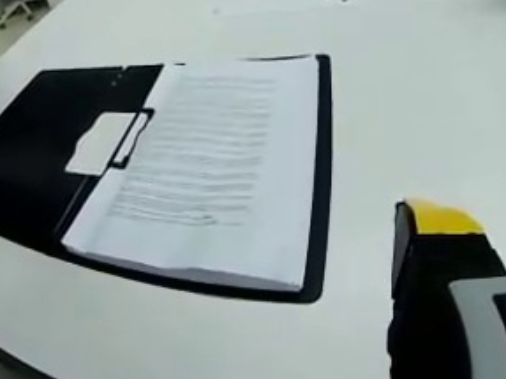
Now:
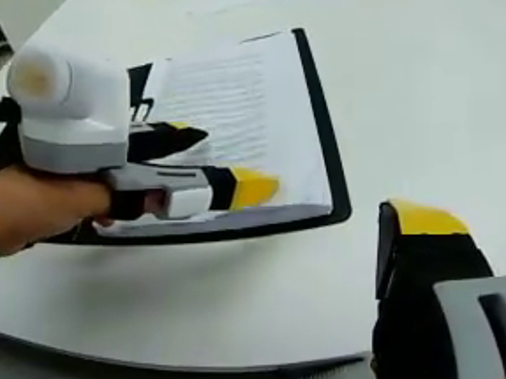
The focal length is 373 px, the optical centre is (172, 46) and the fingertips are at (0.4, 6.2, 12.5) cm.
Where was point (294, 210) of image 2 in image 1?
[263, 279]
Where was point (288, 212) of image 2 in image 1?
[256, 280]
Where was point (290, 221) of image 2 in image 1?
[257, 288]
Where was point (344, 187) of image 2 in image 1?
[321, 266]
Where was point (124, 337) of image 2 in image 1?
[89, 362]
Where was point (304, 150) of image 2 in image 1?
[289, 214]
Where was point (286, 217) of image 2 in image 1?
[254, 284]
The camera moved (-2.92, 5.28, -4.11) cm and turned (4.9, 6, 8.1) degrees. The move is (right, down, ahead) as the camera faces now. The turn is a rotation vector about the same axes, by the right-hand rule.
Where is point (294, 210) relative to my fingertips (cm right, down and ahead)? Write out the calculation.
Match in image 1: (263, 279)
Lens distortion: too large to triangulate
Depth by eye ≈ 26.3 cm
Right of the camera ≈ 9.6 cm
Down from the camera ≈ 12.9 cm
Offset = (right, down, depth) - fingertips = (9.6, 12.9, 26.3) - (0.4, 6.2, 12.5) = (9.2, 6.7, 13.8) cm
If I closed now, would that point be between the fingertips? no
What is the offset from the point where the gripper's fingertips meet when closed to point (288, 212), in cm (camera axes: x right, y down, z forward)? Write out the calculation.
Match in image 1: (256, 280)
Lens distortion: too large to triangulate
Depth by eye ≈ 26.5 cm
Right of the camera ≈ 9.1 cm
Down from the camera ≈ 13.2 cm
Offset = (right, down, depth) - fingertips = (9.1, 13.2, 26.5) - (0.4, 6.2, 12.5) = (8.7, 7.0, 14.0) cm
If I closed now, would that point be between the fingertips? no
